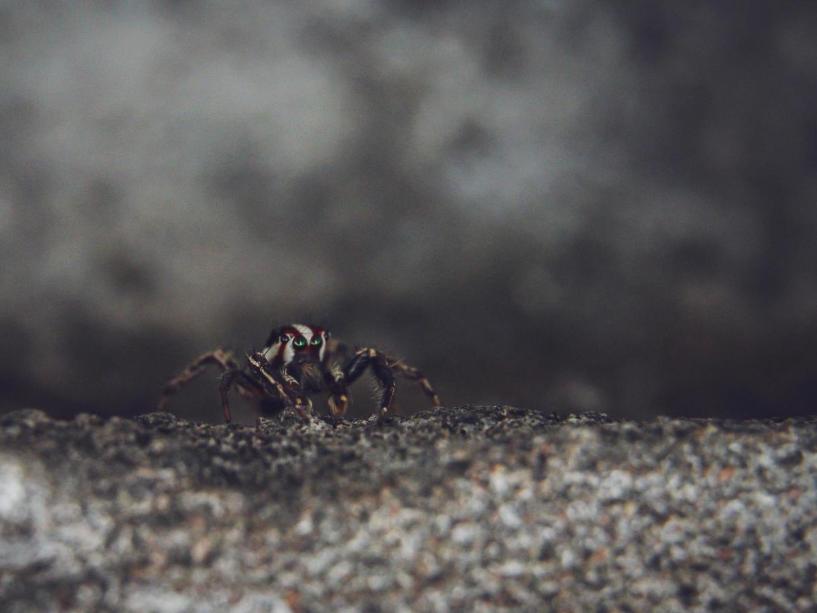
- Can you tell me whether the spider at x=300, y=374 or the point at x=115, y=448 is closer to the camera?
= point at x=115, y=448
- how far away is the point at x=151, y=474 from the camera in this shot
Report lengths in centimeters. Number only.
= 4.1
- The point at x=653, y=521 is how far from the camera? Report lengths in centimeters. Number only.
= 4.2
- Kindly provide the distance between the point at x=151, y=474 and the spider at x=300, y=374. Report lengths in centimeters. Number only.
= 2.7
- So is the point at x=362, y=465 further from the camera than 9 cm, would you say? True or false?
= false
